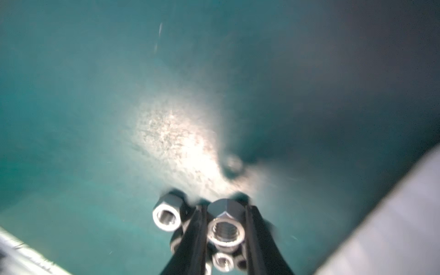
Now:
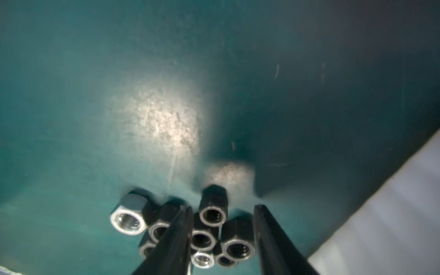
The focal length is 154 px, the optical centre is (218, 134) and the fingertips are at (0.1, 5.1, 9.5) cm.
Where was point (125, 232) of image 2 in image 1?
[162, 227]
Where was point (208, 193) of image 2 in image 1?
[232, 199]
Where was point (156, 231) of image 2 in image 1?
[187, 227]
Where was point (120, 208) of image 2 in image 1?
[162, 205]
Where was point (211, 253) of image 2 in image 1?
[231, 254]
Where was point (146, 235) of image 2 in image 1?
[178, 232]
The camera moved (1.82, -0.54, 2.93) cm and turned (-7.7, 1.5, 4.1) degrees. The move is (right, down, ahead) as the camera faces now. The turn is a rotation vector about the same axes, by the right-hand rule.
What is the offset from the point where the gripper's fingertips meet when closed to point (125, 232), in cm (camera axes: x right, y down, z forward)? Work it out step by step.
Match in image 1: (162, 227)
Lens distortion: small
Without the rotation = (162, 227) rotated by (7.7, -1.5, -4.1) degrees = (167, 205)
Disparity in x = 167 - 125 = 42 px
Pixels from centre = 167 - 218 = -51 px
Depth = (focal length * move right - pixels from centre * move ahead) / disparity = (154 * 1.82 - (-51) * 2.93) / 42 = (280.28 - (-149.43)) / 42 = 429.71 / 42 = 10.2 cm
Right of the camera: about -6.2 cm
Down from the camera: about 6.1 cm
From the fingertips = (right, down, depth) - fingertips = (-6.2, 6.1, 10.2) - (0.1, 5.1, 9.5) = (-6.3, 1.0, 0.7) cm
Between the fingers? no
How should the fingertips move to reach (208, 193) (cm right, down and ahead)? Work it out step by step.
Match in image 1: (232, 199)
Lens distortion: small
Without the rotation = (232, 199) rotated by (7.7, -1.5, -4.1) degrees = (231, 175)
Disparity in x = 231 - 208 = 23 px
Pixels from centre = 231 - 218 = 13 px
Depth = (focal length * move right - pixels from centre * move ahead) / disparity = (154 * 1.82 - 13 * 2.93) / 23 = (280.28 - 38.09) / 23 = 242.19 / 23 = 10.5 cm
Right of the camera: about -0.7 cm
Down from the camera: about 3.8 cm
From the fingertips = (right, down, depth) - fingertips = (-0.7, 3.8, 10.5) - (0.1, 5.1, 9.5) = (-0.8, -1.3, 1.0) cm
Between the fingers? maybe
